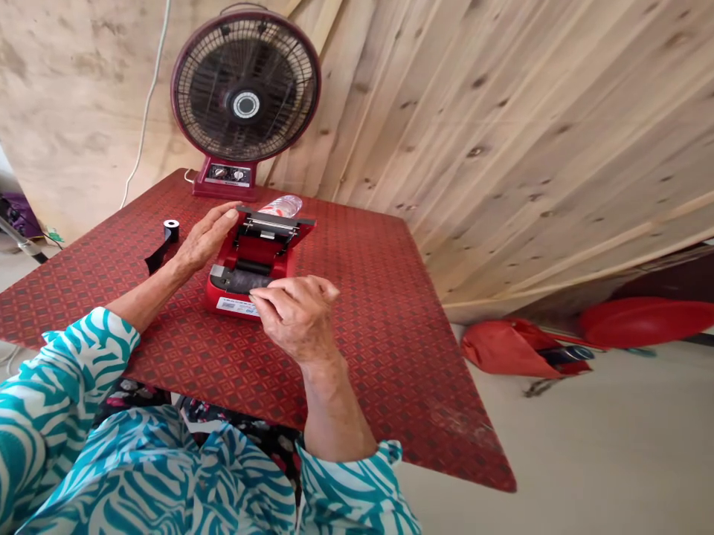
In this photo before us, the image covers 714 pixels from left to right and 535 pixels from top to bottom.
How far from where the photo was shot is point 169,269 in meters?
0.24

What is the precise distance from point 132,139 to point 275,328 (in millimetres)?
942

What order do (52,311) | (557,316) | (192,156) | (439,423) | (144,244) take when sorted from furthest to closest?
(557,316) > (192,156) > (439,423) > (144,244) > (52,311)

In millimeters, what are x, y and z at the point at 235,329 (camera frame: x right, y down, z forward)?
(-163, 127, 329)

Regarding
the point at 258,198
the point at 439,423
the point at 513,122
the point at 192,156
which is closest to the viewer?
the point at 439,423

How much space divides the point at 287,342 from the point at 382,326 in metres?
0.27

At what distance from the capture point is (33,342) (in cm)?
15.3

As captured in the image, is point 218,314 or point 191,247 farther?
point 218,314

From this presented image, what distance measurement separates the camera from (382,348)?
0.46 m

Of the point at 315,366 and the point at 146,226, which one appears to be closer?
the point at 315,366

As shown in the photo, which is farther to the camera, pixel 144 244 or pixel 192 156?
pixel 192 156

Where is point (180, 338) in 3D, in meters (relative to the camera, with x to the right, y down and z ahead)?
(-0.223, 0.136, 0.271)

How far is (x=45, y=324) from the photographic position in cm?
16.9

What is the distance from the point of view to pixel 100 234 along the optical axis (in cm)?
30.0

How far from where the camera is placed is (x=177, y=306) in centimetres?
29.8

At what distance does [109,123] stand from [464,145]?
3.559ft

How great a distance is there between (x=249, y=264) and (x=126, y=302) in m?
0.21

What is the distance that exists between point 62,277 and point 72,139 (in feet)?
2.70

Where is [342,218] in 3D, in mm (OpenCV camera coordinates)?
(-36, -182, 742)

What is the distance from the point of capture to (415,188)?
1.00 metres

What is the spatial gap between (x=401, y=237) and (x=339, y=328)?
44.7cm

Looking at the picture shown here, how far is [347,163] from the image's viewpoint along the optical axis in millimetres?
856

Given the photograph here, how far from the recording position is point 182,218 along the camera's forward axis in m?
0.44
